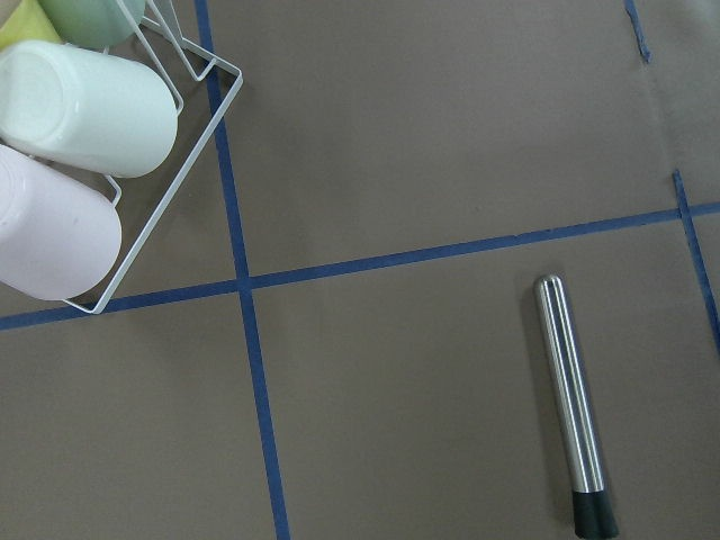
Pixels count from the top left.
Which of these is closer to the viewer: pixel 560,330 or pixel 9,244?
Pixel 9,244.
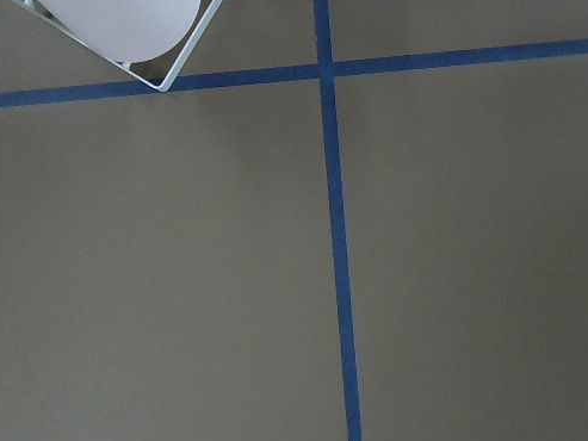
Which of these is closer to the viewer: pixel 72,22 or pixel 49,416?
Pixel 72,22.
